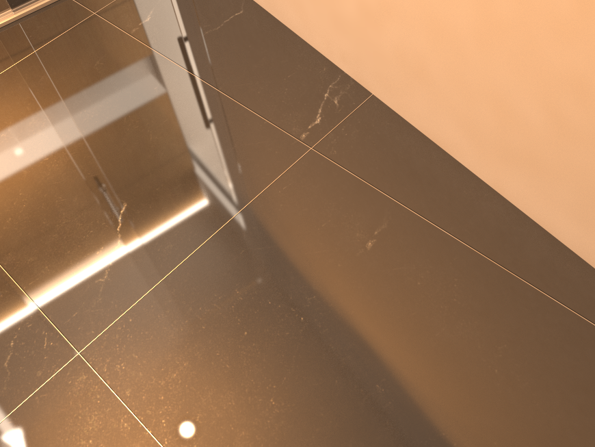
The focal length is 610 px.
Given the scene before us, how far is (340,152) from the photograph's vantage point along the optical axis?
209cm

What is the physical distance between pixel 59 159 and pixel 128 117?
296 mm

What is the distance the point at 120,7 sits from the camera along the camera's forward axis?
107 inches

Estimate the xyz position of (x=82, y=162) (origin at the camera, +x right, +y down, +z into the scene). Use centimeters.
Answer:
(-78, -22, 219)

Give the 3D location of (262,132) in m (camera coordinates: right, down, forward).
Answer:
(-0.12, -0.33, 2.18)

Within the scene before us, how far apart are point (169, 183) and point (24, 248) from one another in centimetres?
52

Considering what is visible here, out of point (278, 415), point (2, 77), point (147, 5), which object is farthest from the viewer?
point (147, 5)

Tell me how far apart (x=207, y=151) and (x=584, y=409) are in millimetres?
1405

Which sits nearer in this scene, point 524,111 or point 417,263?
point 524,111

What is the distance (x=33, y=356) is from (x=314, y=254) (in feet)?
2.88

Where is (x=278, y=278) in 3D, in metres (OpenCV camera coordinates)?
(-0.06, 0.17, 1.82)

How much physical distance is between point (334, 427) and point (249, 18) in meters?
1.75

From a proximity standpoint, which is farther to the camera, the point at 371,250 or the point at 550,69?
the point at 371,250

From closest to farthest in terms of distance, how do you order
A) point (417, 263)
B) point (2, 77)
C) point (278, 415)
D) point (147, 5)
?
point (278, 415) < point (417, 263) < point (2, 77) < point (147, 5)

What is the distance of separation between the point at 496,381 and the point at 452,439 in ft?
0.64

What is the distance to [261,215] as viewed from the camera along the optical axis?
1966 mm

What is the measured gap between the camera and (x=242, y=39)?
2.50 m

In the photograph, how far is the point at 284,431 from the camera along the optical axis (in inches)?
61.6

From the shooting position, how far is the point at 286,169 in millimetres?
2067

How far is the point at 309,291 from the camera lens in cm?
179

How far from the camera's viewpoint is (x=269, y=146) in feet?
7.01

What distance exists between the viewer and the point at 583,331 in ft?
5.37

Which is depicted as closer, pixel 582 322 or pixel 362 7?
pixel 582 322
